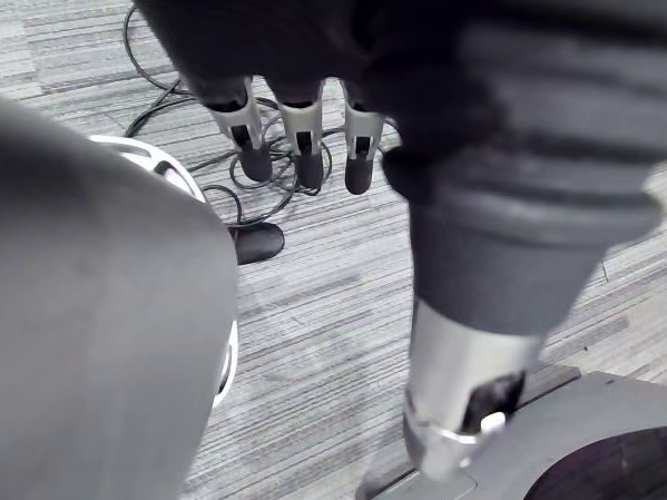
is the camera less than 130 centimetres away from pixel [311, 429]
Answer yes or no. Yes
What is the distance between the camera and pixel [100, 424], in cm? Pixel [100, 424] sits 9.2 centimetres from the camera.
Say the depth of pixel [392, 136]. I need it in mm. The estimated depth of pixel [392, 136] from the camera is 661 millimetres.
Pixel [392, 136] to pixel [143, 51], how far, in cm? In the real scene, pixel [392, 136] and pixel [143, 51] are separated by 44.4 centimetres, point to point.
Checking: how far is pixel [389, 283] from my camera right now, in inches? From the lens, pixel [389, 283] is about 24.1 inches away.
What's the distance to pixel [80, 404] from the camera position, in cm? The camera is separated from pixel [80, 404] by 8.7 centimetres.
